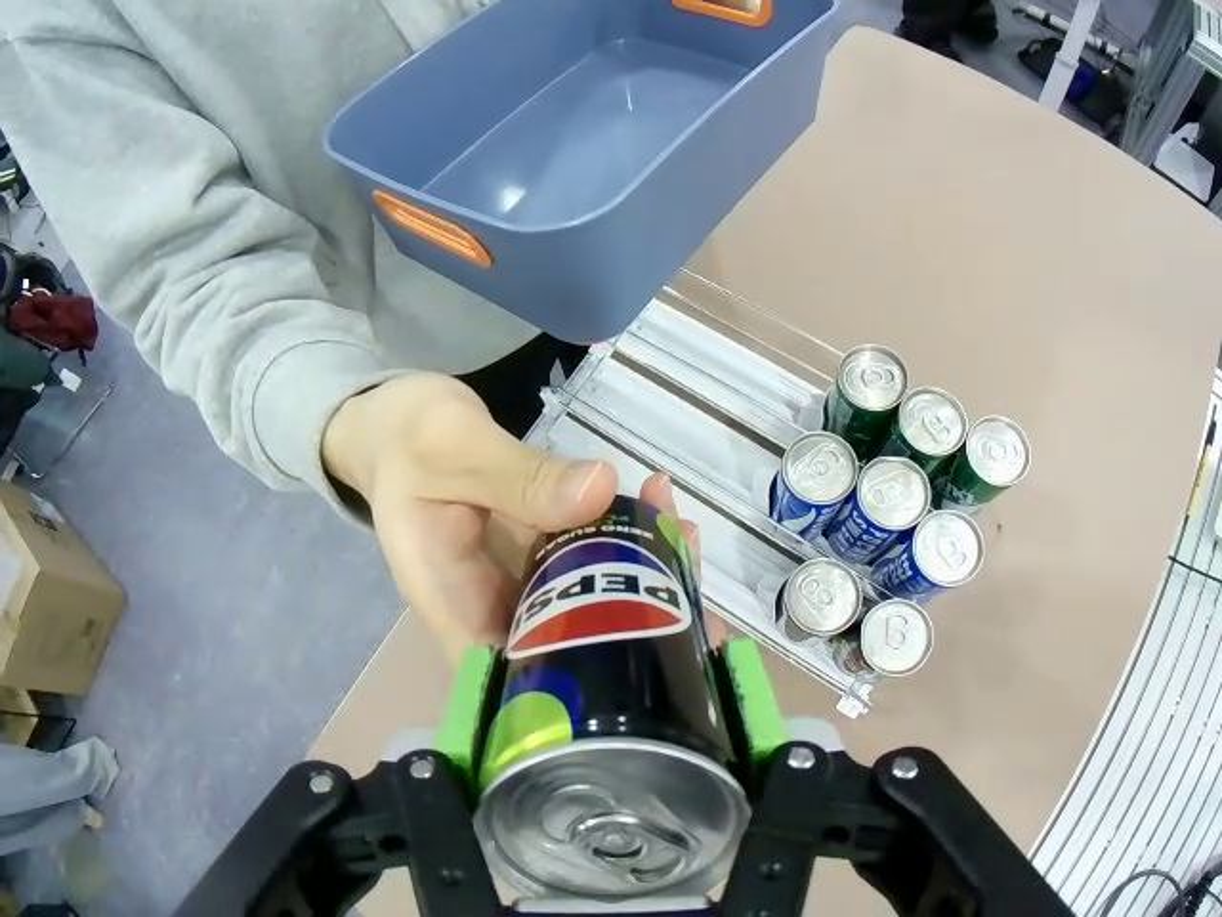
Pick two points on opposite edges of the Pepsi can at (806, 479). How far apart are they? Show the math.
Real size ≈ 4.8 cm
Edges: (782, 467), (845, 498)
Size in the image = √((845 − 782)² + (498 − 467)²) = 70 px
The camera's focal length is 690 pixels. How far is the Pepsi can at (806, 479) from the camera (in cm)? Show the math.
Depth = focal length × real size ÷ size in the image = 690 × 4.8 ÷ 70 = 47.3 cm
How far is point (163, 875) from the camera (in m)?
1.334
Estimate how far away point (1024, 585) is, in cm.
53.0
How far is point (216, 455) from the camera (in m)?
1.726
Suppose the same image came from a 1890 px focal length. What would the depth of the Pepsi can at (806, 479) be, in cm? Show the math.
Depth = focal length × real size ÷ size in the image = 1890 × 4.8 ÷ 70 = 129.6 cm
